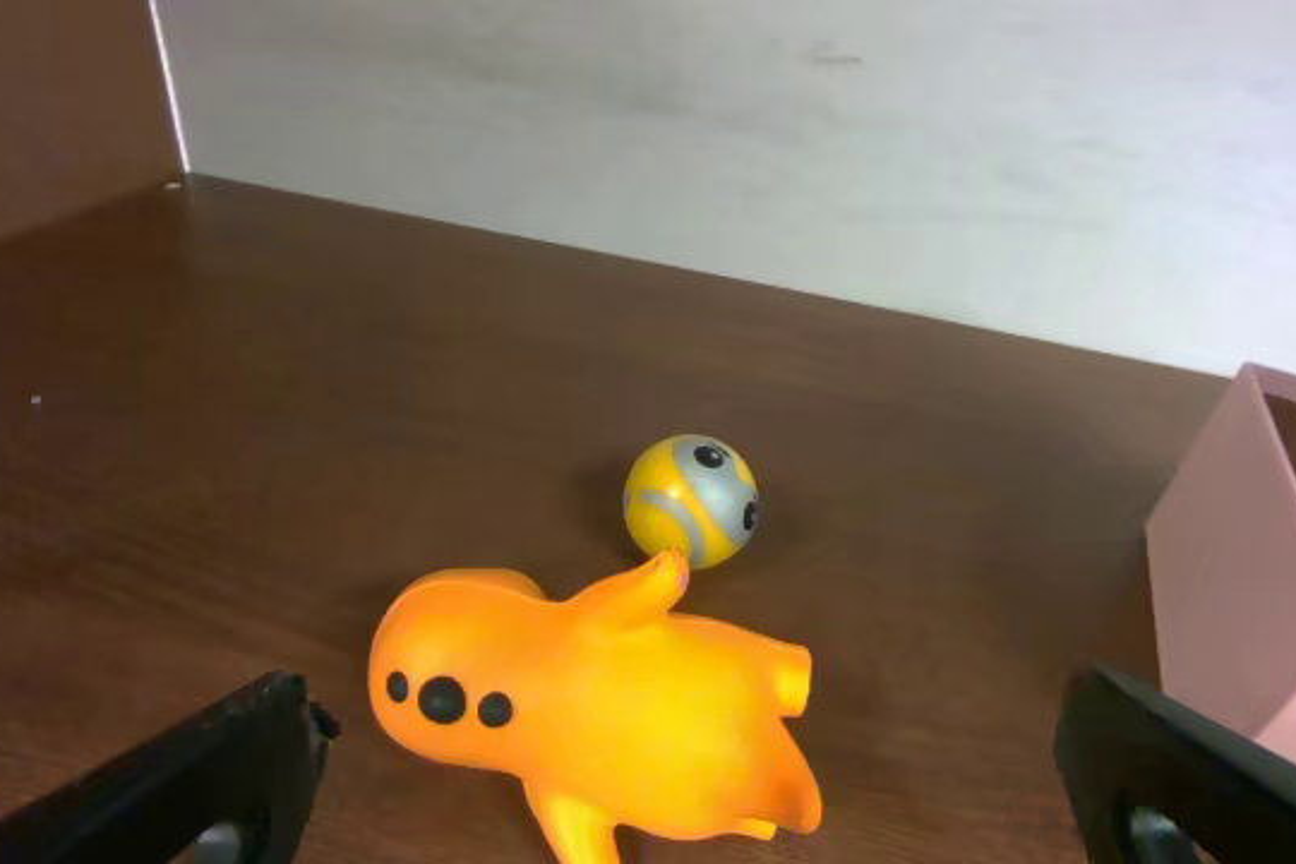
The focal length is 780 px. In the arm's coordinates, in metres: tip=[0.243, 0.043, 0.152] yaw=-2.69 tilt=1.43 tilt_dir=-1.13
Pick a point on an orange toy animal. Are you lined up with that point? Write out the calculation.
Orange toy animal: pixel (594, 694)
Where the gripper would land if lowered vertically: below the image
Gap right in the image ≈ -0.014 m
Gap up in the image ≈ 0.078 m
Image right, in the arm's axes = (cos(yaw), sin(yaw)) = (cos(-2.69), sin(-2.69)) = (-0.900, -0.436)
Image up, in the arm's axes = (-sin(yaw), cos(yaw)) = (0.436, -0.900)
Move = gap right * image right + gap up * image up = -0.014 * (-0.900, -0.436) + 0.078 * (0.436, -0.900) = (0.047, -0.064) m
Target = tip + move = (0.243, 0.043) + (0.047, -0.064) = (0.290, -0.021) m
Length of the move = sqrt(0.047^2 + (-0.064)^2) = 0.079 m
Lined up (within 0.02 m)? 0.079 >= 0.02, so no
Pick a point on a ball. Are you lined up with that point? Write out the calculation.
Ball: pixel (690, 490)
Where the gripper would land if lowered vertically: below the image
Gap right in the image ≈ 0.011 m
Gap up in the image ≈ 0.181 m
Image right, in the arm's axes = (cos(yaw), sin(yaw)) = (cos(-2.69), sin(-2.69)) = (-0.900, -0.436)
Image up, in the arm's axes = (-sin(yaw), cos(yaw)) = (0.436, -0.900)
Move = gap right * image right + gap up * image up = 0.011 * (-0.900, -0.436) + 0.181 * (0.436, -0.900) = (0.069, -0.168) m
Target = tip + move = (0.243, 0.043) + (0.069, -0.168) = (0.312, -0.125) m
Length of the move = sqrt(0.069^2 + (-0.168)^2) = 0.182 m
Lined up (within 0.02 m)? 0.182 >= 0.02, so no
